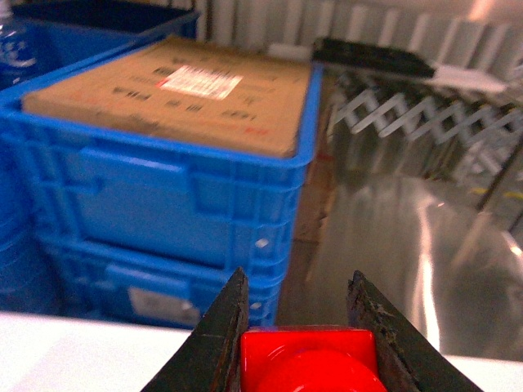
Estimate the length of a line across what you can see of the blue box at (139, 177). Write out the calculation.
Actual size ≈ 29.3 cm
Edge pixels: (29, 181), (305, 172)
Size in the image = sqrt((305 - 29)^2 + (181 - 172)^2) = 276 px
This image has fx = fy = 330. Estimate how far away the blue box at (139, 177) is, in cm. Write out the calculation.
Depth = focal length * actual size / size in the image = 330 * 29.3 / 276 = 35.0 cm
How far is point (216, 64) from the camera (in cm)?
54.9
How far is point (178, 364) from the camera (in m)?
0.064
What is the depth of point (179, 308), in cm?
43.5
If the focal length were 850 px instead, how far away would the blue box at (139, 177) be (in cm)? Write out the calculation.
Depth = focal length * actual size / size in the image = 850 * 29.3 / 276 = 90.2 cm
